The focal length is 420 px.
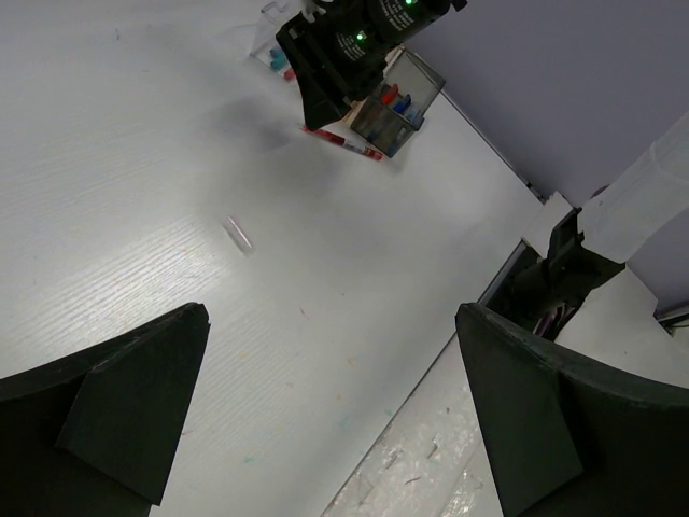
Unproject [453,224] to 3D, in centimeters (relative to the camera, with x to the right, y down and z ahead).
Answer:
(14.9, -5.6, 59.1)

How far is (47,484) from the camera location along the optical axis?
7.3 centimetres

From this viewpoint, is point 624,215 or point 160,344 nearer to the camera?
point 160,344

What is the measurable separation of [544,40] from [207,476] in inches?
29.65

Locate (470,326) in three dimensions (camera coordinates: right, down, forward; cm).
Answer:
(4.0, 2.0, 13.7)

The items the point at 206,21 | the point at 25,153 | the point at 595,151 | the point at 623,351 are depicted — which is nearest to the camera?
the point at 25,153

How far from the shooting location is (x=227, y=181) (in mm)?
444

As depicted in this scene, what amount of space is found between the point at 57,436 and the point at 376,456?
353 mm

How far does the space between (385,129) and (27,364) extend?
457mm

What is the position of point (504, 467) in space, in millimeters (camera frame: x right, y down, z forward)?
(40, 52, 107)

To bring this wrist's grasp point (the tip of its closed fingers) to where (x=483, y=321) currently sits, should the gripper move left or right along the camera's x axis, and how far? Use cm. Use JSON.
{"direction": "right", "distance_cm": 4.6}

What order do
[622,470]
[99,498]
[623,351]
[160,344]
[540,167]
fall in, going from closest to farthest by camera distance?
1. [622,470]
2. [99,498]
3. [160,344]
4. [623,351]
5. [540,167]

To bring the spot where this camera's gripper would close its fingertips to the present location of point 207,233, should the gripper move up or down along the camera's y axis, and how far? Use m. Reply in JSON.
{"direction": "up", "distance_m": 0.047}

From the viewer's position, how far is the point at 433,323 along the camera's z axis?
1.616ft

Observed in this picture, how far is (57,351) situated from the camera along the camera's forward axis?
307 millimetres

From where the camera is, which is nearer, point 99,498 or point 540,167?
point 99,498

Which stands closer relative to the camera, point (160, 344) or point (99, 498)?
point (99, 498)

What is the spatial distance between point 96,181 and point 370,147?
0.34 m

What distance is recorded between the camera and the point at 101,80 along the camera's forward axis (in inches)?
16.74

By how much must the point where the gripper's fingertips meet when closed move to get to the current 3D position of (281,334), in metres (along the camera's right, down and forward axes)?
(-0.056, 0.049, 0.247)

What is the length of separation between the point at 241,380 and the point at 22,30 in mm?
401

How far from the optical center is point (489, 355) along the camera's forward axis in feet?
0.39

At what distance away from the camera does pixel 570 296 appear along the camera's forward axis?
493 millimetres

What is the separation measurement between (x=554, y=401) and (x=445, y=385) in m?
0.40

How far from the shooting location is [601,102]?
2.174 ft

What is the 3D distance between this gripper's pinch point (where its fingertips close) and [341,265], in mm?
317

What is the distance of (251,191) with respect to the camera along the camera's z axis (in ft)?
1.49
